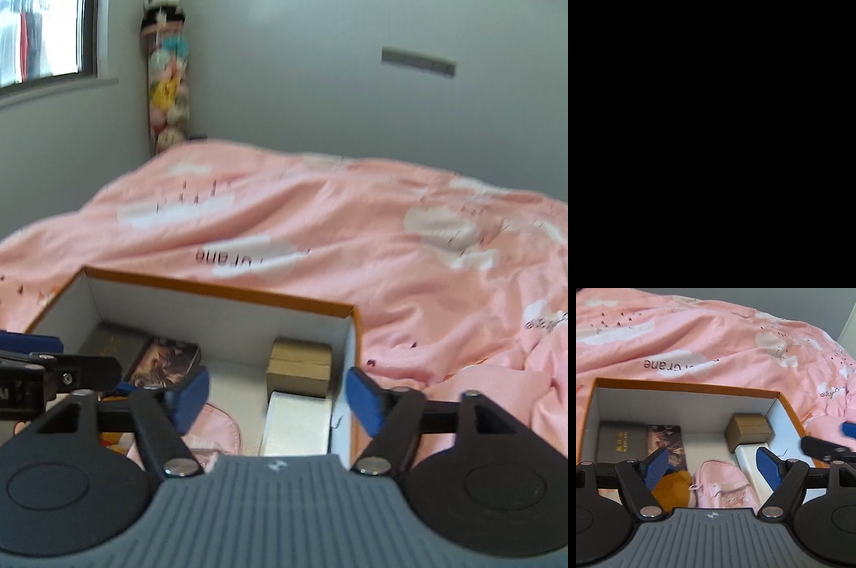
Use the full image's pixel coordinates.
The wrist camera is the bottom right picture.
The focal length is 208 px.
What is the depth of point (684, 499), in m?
0.22
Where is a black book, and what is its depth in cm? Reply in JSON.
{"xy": [619, 440], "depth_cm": 27.4}
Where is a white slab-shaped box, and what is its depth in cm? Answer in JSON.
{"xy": [750, 458], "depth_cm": 32.9}
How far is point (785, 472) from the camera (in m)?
0.10
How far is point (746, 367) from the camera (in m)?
0.50
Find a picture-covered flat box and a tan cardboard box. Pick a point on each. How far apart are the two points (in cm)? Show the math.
Picture-covered flat box: pixel (667, 438), depth ≈ 31.7 cm
Tan cardboard box: pixel (748, 430), depth ≈ 33.4 cm
Difference across the image ≈ 13.0 cm
Depth difference = 33.4 - 31.7 = 1.7 cm
Straight-line distance = √(difference across the image² + depth difference²) = √(13.0² + 1.7²) = 13.1 cm
